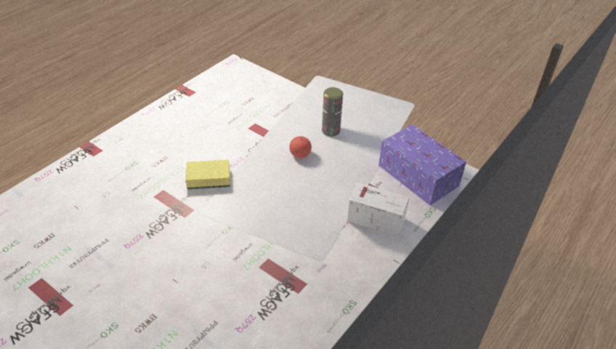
So how far away from us is the sponge at 208,174 in this picture? Answer in meters. Just the number.
1.43
So how far away from us is the can at 332,111 in this picture? Answer in meters. Just the number.
1.53
how much behind the spot at 396,137 is the spot at 441,137
Answer in meters. Just the number.
1.37
Say how far the spot at 148,121 is from the sponge at 208,174. Answer in meters. Just the number.
0.32
depth of the box at 378,209
Answer in meters. Just the number.
1.31
Is the spot at 148,121 further back in the scene than the spot at 375,216? Return a boolean.
True
